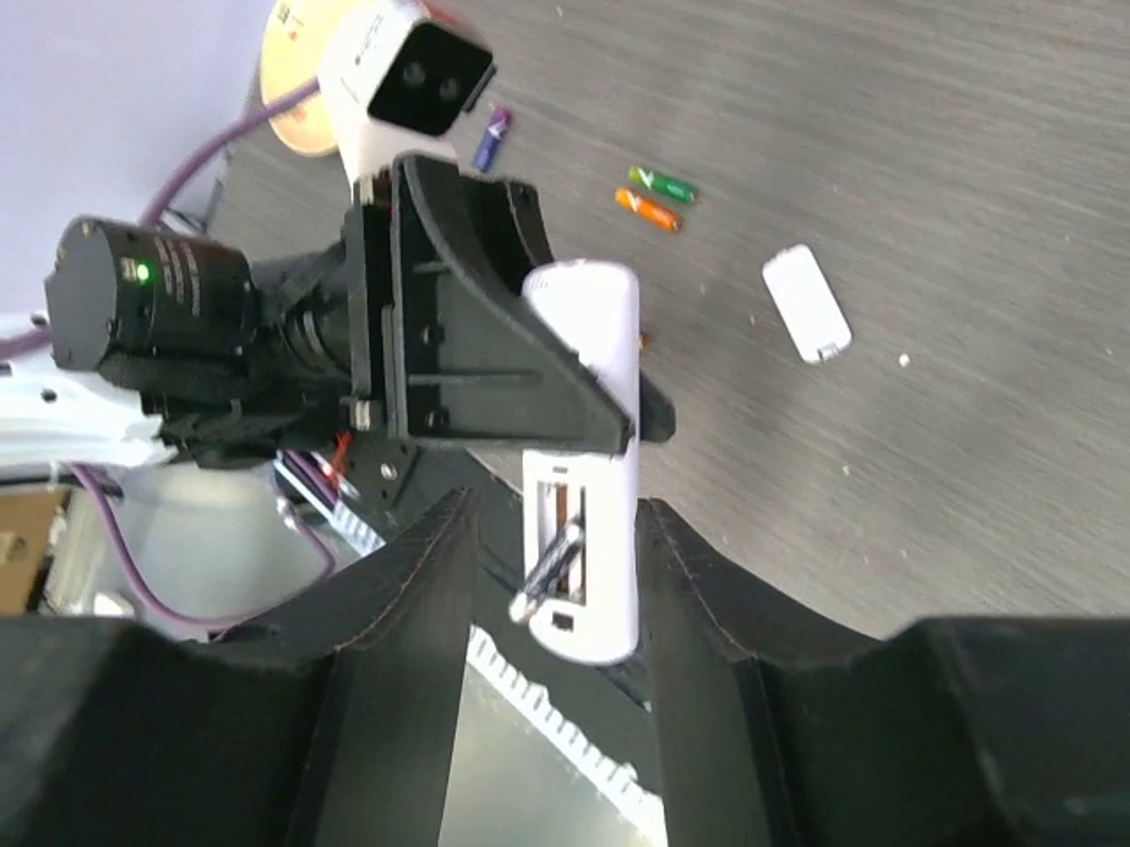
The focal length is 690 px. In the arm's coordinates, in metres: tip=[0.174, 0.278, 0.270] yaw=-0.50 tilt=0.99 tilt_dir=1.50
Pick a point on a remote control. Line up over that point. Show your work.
Remote control: pixel (611, 547)
Going straight down, the gripper lands at: (819, 456)
Gap right in the image ≈ -0.031 m
Gap up in the image ≈ -0.025 m
Image right, in the arm's axes = (cos(yaw), sin(yaw)) = (cos(-0.50), sin(-0.50)) = (0.878, -0.479)
Image up, in the arm's axes = (-sin(yaw), cos(yaw)) = (0.479, 0.878)
Move = gap right × image right + gap up × image up = -0.031 × (0.878, -0.479) + (-0.025) × (0.479, 0.878) = (-0.039, -0.007) m
New position = tip + move = (0.174, 0.278) + (-0.039, -0.007) = (0.135, 0.271) m
Distance to move = √((-0.039)² + (-0.007)²) = 0.040 m
Lined up before moving (within 0.02 m)? 0.040 ≥ 0.02, so no
